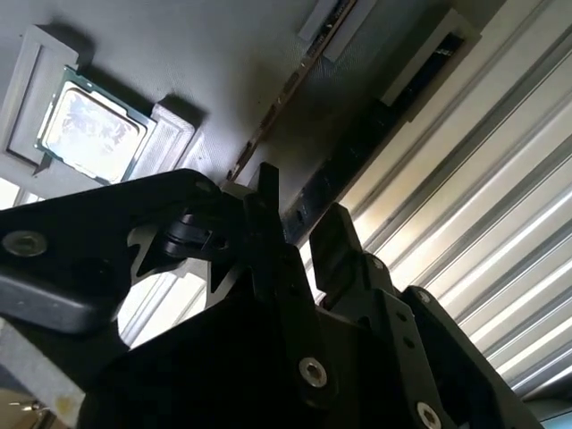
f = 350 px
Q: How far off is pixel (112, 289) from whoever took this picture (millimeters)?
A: 66 mm
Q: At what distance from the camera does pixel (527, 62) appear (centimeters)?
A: 14.8 cm
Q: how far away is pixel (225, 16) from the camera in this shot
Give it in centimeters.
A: 12.9 cm
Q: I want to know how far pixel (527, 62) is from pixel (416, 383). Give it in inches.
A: 5.8 in
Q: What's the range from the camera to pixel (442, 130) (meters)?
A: 0.160 m
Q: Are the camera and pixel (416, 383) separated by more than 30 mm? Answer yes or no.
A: yes
